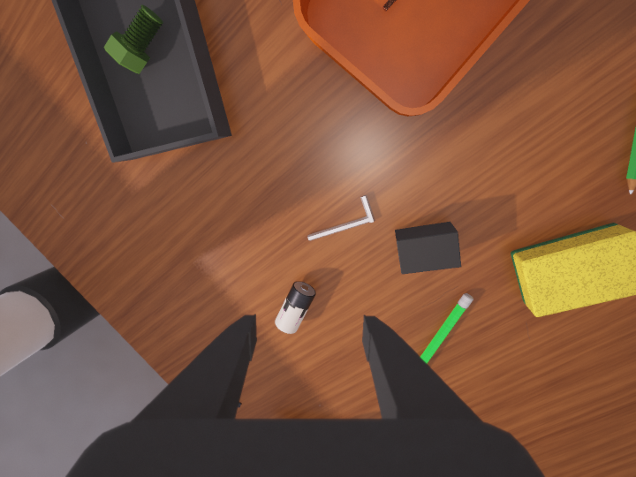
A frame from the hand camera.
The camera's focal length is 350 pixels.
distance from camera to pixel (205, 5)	30.6 cm
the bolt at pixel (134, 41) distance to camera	29.9 cm
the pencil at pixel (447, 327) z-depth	35.2 cm
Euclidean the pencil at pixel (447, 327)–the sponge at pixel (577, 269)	12.2 cm
